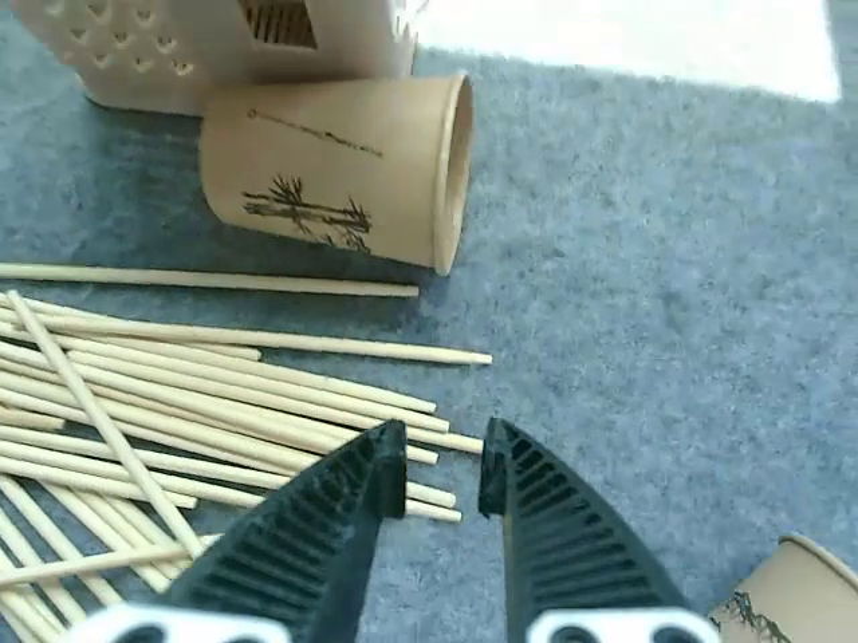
Roughly how long would you say the paper cup at (355, 164) is?
9.9 centimetres

How far from the camera would you say the paper cup at (355, 164) is?
19.7 centimetres

Not the pixel distance, the real one: how far is the paper cup at (355, 164) from the beige slotted plastic basket at (141, 54)?
10.0 centimetres

Tell me the width of the paper cup at (355, 164) in the real world.
5.5 centimetres

Depth of the beige slotted plastic basket from the viewer?
22.5 centimetres

